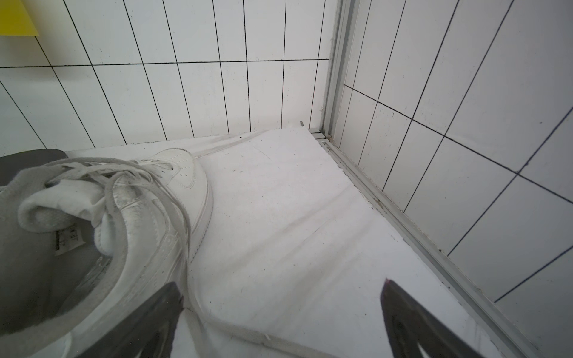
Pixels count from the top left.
How far in front of the tool tip does the white sneaker at pixel [68, 295] sit along the tool axis, ignoring sideways offset (metres)?
Answer: 0.04 m
To aim at the white sneaker at pixel [68, 295], where should the TCP go, across and up or down (metres)?
Answer: Left by 0.17 m; down by 0.06 m
